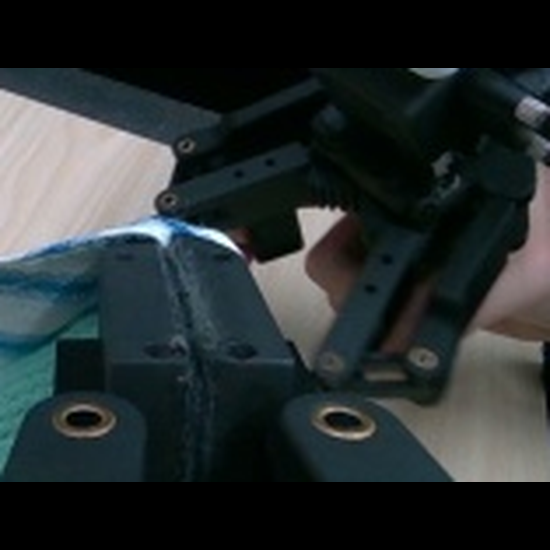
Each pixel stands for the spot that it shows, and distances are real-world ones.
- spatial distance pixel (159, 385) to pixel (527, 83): 17.6 centimeters
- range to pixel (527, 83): 22.4 centimeters
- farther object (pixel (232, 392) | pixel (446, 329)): pixel (446, 329)
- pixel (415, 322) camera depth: 21.9 centimeters
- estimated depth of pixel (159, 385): 7.9 centimeters
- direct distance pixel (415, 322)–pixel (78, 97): 137.1 centimeters
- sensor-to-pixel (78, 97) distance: 147.0 centimeters
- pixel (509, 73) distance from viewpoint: 22.1 centimeters
